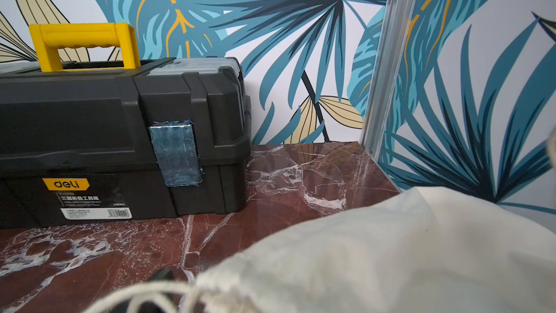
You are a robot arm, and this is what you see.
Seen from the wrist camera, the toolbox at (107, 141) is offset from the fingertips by 189 mm to the left.
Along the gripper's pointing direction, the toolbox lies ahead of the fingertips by 158 mm.
